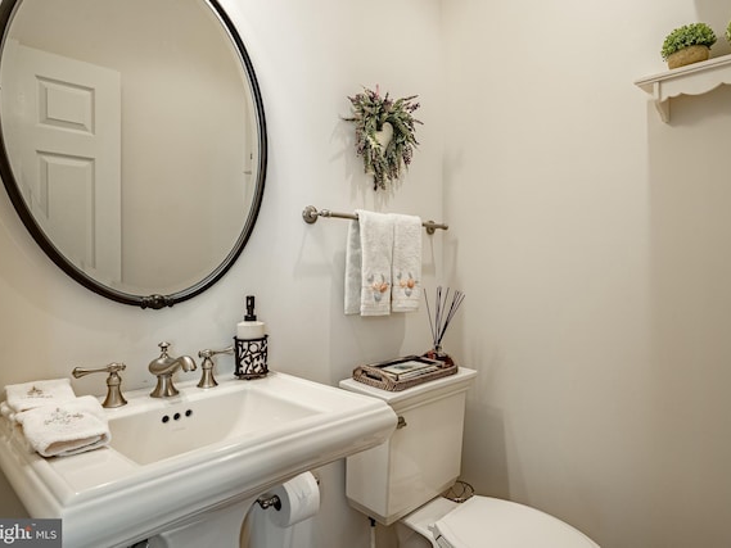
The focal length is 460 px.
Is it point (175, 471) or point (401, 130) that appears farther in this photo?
point (401, 130)

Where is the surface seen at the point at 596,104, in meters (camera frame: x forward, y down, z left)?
(1.48, -0.55, -0.75)

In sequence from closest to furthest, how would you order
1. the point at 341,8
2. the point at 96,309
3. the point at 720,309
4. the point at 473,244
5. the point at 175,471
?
1. the point at 175,471
2. the point at 96,309
3. the point at 720,309
4. the point at 341,8
5. the point at 473,244

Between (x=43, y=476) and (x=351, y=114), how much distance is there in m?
1.27

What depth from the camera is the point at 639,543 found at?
1.40 metres

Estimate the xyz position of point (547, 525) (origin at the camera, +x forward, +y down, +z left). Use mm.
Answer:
(1287, 709, -515)

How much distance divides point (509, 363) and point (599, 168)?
0.75m

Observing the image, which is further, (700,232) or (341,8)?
(341,8)

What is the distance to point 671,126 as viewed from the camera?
1.34 metres

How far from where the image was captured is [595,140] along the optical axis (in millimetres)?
1483

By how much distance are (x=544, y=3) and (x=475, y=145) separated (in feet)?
1.72

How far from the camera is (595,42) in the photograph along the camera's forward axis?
58.4 inches

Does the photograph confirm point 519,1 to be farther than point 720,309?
Yes

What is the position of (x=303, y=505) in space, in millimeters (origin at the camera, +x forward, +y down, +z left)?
(1095, 542, 144)

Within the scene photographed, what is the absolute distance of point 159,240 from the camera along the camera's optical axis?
1.14 meters

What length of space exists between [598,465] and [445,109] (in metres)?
1.44

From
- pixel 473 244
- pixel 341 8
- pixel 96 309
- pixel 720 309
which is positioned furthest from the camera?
pixel 473 244

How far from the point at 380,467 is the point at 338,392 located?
16.4 inches

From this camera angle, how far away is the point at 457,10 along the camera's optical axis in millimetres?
1852

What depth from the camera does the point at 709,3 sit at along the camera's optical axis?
4.14 ft

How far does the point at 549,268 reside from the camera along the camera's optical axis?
1600 mm

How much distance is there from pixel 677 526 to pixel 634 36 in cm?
148

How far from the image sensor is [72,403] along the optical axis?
0.84 meters
